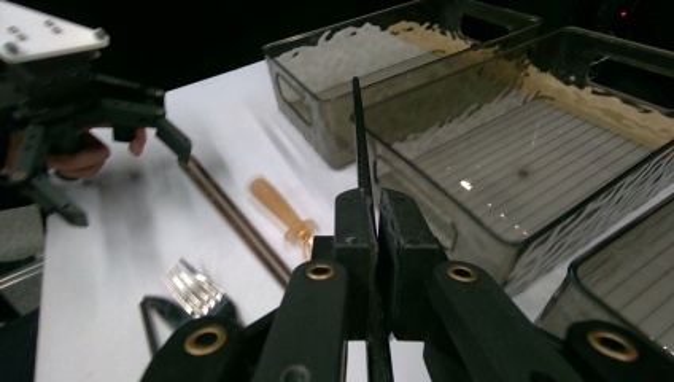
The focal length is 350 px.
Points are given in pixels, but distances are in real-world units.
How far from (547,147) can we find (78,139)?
43.1 cm

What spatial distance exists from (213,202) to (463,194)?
22.3 cm

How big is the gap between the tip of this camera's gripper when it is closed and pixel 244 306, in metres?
0.17

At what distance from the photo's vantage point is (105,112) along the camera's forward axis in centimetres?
28.7

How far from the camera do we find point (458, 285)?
0.06 metres

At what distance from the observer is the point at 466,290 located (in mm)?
62

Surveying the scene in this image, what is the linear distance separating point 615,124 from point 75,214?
0.46m

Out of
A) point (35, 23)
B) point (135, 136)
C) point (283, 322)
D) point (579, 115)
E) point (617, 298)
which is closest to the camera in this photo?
point (283, 322)

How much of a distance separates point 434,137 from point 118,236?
0.998 ft

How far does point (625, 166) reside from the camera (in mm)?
297

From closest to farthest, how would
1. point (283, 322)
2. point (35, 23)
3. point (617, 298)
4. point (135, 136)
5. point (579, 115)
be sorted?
point (283, 322)
point (617, 298)
point (35, 23)
point (135, 136)
point (579, 115)

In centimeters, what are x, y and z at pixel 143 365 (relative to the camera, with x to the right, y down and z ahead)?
(-12.4, 11.2, 22.0)

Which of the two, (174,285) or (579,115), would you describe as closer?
(174,285)

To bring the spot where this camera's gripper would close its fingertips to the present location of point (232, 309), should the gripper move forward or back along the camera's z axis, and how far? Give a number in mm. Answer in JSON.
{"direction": "forward", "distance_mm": 125}

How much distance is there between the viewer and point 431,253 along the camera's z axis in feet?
0.23

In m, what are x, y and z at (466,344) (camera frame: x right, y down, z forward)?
(0.020, 0.024, 0.053)

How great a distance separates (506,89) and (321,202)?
0.22 meters

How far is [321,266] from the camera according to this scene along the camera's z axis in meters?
0.07

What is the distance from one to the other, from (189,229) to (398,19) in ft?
1.18

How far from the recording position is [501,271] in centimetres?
18.8

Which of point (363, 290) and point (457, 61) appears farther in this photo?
point (457, 61)

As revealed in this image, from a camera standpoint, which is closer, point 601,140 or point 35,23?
point 35,23

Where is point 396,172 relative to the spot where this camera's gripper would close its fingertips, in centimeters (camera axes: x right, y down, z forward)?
(3.2, -1.9, 12.3)

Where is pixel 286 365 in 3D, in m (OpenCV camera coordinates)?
(-0.007, 0.023, 0.046)

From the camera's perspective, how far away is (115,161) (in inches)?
15.31

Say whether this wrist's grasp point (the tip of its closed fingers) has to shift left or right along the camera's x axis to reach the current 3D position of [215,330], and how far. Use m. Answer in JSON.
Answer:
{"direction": "left", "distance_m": 0.029}

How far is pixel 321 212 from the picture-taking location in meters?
0.30
